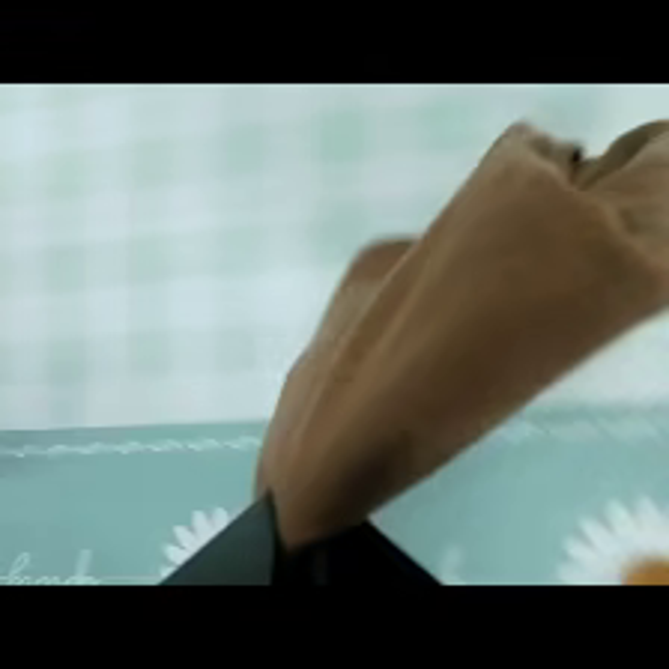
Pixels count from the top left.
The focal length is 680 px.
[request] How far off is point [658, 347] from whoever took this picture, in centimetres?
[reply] 47 cm.
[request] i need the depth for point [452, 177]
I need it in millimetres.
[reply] 502 mm.
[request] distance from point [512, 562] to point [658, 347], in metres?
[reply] 0.19 m.
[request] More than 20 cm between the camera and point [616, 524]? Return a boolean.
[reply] True
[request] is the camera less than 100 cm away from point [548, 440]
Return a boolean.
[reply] True
